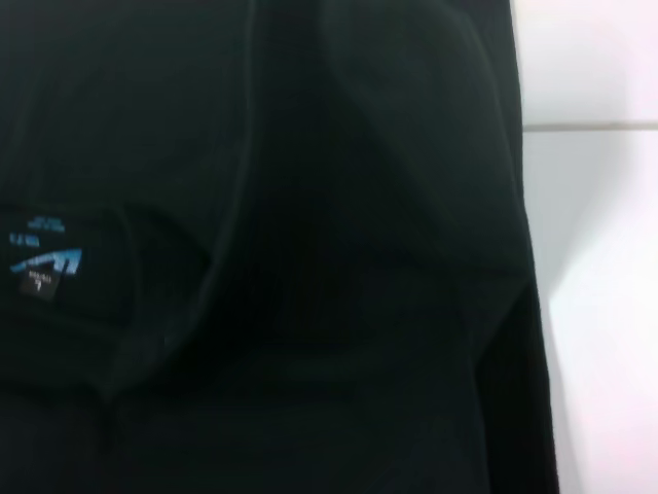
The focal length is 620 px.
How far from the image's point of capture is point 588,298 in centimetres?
24.4

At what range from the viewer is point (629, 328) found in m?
0.234

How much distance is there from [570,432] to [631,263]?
0.243 feet

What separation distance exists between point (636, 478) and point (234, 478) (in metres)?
0.139

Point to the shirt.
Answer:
(309, 258)

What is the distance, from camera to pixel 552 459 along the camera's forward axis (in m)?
0.214

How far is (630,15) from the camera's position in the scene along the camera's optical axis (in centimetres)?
32.2

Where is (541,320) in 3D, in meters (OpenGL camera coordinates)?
(0.079, -0.027, -0.241)

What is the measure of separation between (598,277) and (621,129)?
0.080 meters

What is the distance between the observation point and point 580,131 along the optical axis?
0.949ft

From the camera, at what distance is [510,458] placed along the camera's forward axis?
8.56 inches

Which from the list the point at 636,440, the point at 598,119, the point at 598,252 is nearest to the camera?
the point at 636,440

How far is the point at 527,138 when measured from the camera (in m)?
0.292

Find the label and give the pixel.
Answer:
[44, 262]

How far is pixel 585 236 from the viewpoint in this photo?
0.259m

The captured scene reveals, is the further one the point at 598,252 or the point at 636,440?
the point at 598,252

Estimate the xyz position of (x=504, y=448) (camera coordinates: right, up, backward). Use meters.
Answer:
(0.059, -0.070, -0.220)

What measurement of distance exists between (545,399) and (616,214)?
0.289 feet

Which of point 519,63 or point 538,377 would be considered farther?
point 519,63
